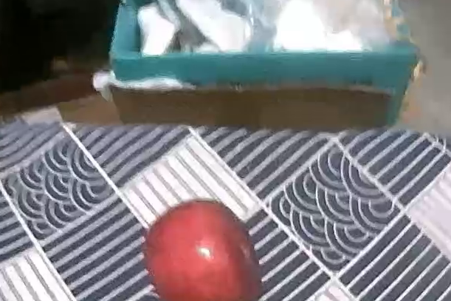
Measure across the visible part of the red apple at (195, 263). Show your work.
Real span ≈ 6.1 cm
Edges: (152, 280), (251, 242)
Span in the image = √((251 − 152)² + (280 − 242)²) = 106 px
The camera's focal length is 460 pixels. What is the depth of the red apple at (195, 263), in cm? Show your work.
Depth = focal length × real span ÷ span in the image = 460 × 6.1 ÷ 106 = 26.5 cm
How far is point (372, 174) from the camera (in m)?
0.31
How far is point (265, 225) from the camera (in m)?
0.32
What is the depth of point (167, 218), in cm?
26.5
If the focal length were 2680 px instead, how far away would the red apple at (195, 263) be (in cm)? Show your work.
Depth = focal length × real span ÷ span in the image = 2680 × 6.1 ÷ 106 = 154.2 cm
